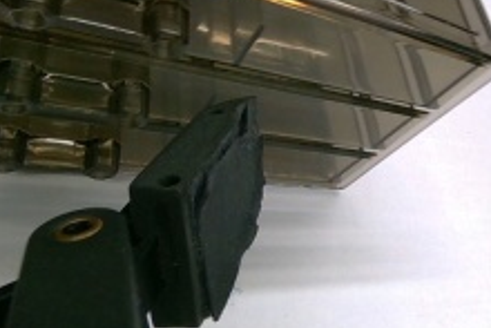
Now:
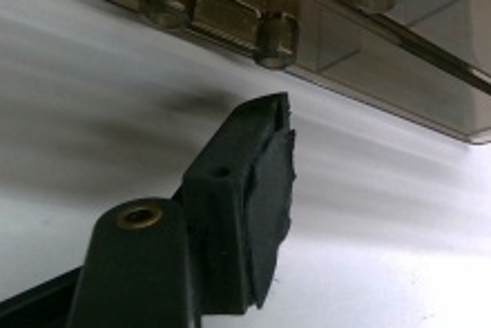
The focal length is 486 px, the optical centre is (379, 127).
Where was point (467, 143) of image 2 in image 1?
[335, 190]
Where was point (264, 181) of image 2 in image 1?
on the gripper
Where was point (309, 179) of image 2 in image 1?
hidden
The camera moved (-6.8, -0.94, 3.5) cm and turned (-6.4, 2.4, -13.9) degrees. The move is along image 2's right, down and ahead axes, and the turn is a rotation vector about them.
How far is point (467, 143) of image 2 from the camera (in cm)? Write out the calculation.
Match in image 1: (335, 190)
Lens distortion: small
With the camera's turn undone = (335, 190) rotated by (6.4, -2.4, 13.9) degrees = (308, 121)
Disparity in x = 308 − 467 = -159 px
Pixels from centre = 308 − 379 = -71 px
Depth = (focal length × move right − pixels from centre × move ahead) / disparity = (486 × (-6.8) − (-71) × 3.5) / (-159) = (-3304.8 − (-248.5)) / (-159) = -3056.3 / (-159) = 19.2 cm
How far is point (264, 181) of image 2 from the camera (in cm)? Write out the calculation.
Match in image 1: it moves with the camera, so can't triangulate
Depth by eye ≈ 8.0 cm
